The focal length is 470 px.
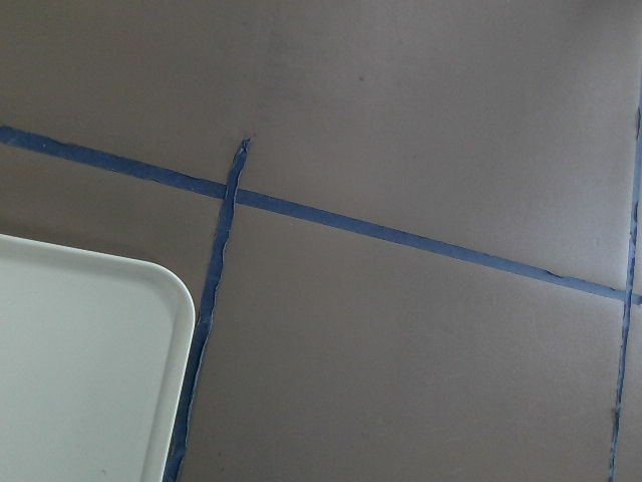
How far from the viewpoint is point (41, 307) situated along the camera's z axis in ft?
0.849

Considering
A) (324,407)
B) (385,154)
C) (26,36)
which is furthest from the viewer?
(385,154)

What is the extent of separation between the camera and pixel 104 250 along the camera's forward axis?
0.275m

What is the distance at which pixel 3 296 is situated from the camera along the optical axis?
0.827ft

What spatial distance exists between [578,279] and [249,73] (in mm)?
342

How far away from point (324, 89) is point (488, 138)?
15.2 centimetres

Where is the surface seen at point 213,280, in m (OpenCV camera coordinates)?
(-0.069, 0.024, 0.299)

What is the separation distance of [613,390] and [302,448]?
31.5cm

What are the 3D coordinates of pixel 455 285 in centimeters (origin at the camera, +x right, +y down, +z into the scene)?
(10.8, 3.4, 37.5)

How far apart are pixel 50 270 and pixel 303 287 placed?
0.503 ft

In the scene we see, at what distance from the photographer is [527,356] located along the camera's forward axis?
1.312 feet

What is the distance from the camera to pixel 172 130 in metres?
0.294

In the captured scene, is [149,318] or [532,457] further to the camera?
[532,457]

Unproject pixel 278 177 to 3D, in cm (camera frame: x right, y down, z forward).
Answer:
(-3.0, -4.6, 32.0)

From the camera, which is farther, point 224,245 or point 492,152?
point 492,152

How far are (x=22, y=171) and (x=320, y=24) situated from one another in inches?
8.65

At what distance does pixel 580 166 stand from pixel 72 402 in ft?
1.487

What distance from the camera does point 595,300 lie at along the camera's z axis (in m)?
0.438

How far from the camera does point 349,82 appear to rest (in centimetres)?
34.7

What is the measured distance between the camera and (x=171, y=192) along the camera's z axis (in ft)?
0.958

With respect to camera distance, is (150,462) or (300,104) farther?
(300,104)

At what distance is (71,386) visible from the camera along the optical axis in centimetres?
26.2

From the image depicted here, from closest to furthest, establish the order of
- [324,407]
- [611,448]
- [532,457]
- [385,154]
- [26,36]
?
[26,36] < [324,407] < [385,154] < [532,457] < [611,448]
